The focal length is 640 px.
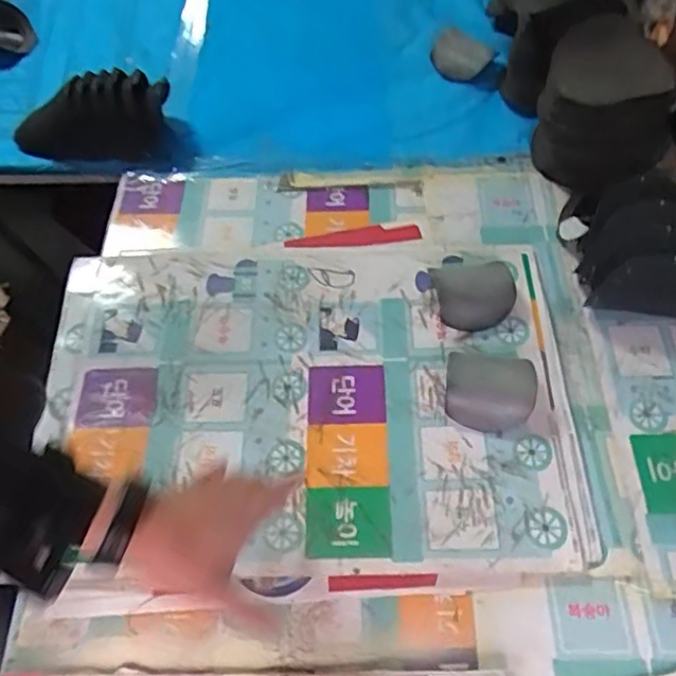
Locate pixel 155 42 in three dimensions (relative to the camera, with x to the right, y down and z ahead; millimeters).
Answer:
(-319, -516, 1115)

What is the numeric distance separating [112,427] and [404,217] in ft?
1.50

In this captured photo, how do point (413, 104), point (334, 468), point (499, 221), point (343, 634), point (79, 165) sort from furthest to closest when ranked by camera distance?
point (413, 104) → point (79, 165) → point (499, 221) → point (334, 468) → point (343, 634)

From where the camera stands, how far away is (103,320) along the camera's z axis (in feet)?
2.59

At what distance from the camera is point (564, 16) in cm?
83.6

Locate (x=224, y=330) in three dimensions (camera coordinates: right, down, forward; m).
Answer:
(-0.139, -0.010, 0.781)

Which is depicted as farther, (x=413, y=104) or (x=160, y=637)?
(x=413, y=104)

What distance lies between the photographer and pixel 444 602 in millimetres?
613

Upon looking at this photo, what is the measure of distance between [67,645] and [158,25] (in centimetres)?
102.8

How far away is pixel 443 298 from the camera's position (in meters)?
0.77

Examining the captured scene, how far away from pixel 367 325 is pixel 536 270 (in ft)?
0.76

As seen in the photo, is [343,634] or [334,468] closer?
[343,634]

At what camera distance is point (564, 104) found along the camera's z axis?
0.77 m

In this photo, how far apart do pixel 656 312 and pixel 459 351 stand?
238mm

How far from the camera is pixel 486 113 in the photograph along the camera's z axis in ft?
3.18

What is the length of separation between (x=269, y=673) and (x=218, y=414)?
0.873 feet

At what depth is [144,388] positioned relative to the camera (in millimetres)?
743

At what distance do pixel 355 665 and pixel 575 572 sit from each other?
0.22 m

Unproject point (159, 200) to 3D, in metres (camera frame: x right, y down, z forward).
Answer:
(-0.257, -0.197, 0.920)

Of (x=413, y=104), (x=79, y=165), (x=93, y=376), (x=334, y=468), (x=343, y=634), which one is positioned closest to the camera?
(x=343, y=634)

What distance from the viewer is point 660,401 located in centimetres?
71.3

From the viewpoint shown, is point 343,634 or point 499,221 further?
point 499,221

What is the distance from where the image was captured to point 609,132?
79.4cm
